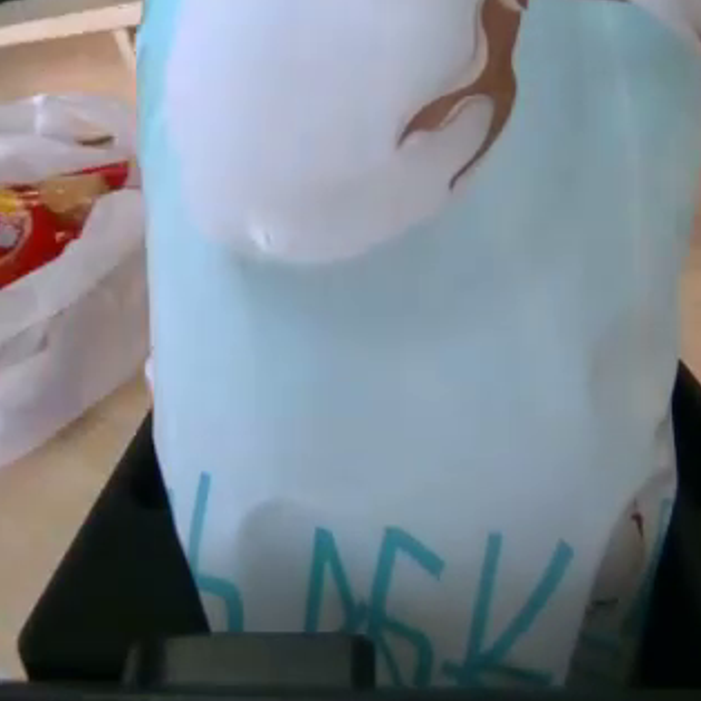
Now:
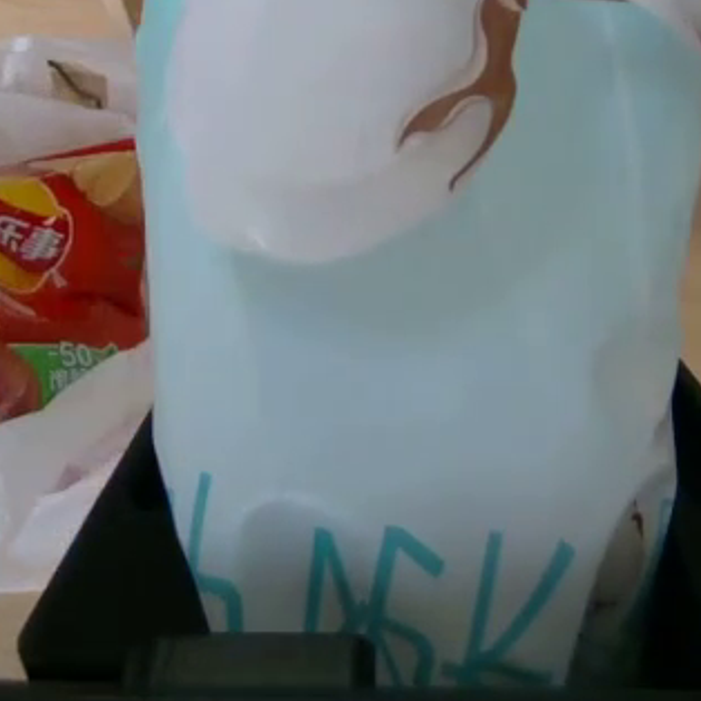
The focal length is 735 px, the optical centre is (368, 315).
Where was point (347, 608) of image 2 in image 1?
moved
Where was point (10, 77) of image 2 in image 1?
[40, 125]
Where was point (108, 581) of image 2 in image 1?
on the gripper
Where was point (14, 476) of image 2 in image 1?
out of view
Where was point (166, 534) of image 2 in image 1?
on the gripper
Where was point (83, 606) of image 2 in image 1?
on the gripper
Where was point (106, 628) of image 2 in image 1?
on the gripper
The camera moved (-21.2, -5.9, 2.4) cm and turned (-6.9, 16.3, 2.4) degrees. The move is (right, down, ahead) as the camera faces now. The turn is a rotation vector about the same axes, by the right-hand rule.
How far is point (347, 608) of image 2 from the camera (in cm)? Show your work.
Match in image 1: it moved, so can't triangulate
Depth by eye ≈ 7.5 cm
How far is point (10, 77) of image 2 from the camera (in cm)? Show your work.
Match in image 1: (40, 125)
Lens distortion: small
With the camera's turn undone = (40, 125) rotated by (6.9, -16.3, -2.4) degrees = (-293, -1)
Disparity in x = -293 - 10 = -303 px
Pixels from centre = -293 - 368 = -661 px
Depth = (focal length · move right - pixels from centre · move ahead) / disparity = (735 · (-21.2) - (-661) · 2.4) / (-303) = (-15582 - (-1586.4)) / (-303) = -13995.6 / (-303) = 46.2 cm
